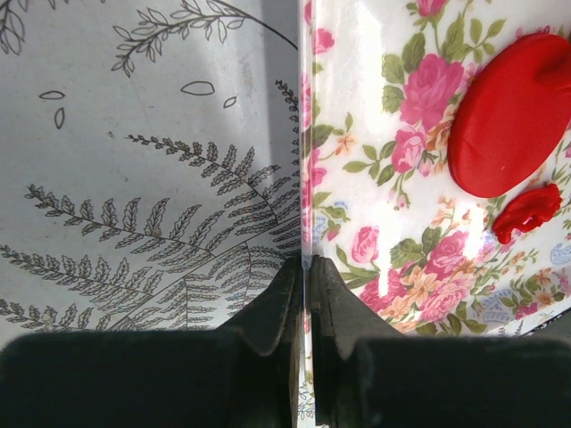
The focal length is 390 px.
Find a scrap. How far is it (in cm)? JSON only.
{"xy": [527, 211], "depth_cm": 18.7}
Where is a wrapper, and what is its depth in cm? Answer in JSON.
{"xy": [508, 134], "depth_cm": 14.8}
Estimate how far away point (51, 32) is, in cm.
8.4
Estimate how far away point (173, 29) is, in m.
0.09
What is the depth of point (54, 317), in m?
0.12
